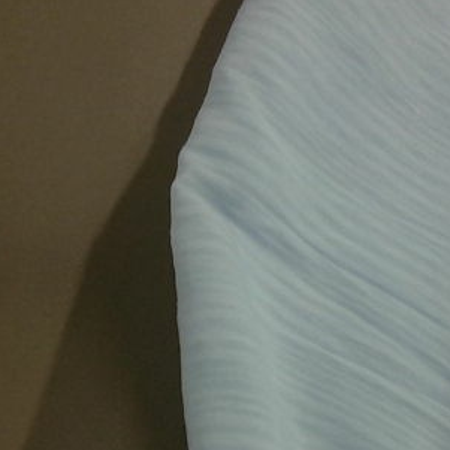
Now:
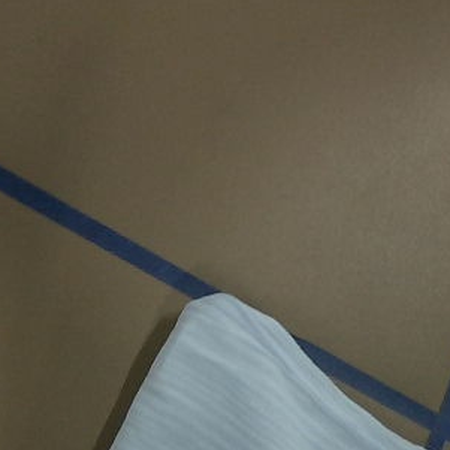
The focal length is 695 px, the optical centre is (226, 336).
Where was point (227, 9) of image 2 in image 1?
out of view
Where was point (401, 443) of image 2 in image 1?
out of view
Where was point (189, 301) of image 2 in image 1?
out of view
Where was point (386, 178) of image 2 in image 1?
out of view
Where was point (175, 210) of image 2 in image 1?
out of view
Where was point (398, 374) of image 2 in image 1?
out of view
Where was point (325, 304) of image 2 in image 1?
out of view
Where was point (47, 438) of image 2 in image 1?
out of view
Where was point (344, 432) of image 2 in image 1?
out of view
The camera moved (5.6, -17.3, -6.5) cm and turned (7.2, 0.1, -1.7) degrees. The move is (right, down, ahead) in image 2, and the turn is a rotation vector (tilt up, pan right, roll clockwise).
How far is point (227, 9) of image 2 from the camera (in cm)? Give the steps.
In image 1: out of view, so can't triangulate
Depth by eye ≈ 34.6 cm
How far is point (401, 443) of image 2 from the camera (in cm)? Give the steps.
In image 1: out of view, so can't triangulate
Depth by eye ≈ 35.1 cm
